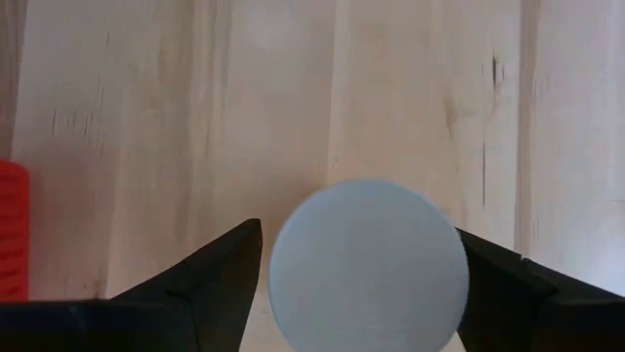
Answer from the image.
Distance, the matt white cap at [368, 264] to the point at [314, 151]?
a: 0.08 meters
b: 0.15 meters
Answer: a
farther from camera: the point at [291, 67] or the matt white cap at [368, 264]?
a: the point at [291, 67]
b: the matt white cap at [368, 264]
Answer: a
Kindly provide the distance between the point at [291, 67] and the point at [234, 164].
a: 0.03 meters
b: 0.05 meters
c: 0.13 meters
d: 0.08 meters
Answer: b
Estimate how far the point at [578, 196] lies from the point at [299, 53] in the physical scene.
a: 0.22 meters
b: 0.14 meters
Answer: b
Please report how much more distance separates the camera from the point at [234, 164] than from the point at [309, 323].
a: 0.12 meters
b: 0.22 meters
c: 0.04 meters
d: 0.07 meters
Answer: d
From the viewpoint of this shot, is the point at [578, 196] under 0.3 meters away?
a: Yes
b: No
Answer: a
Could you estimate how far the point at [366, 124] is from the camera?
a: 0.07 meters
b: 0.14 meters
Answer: b
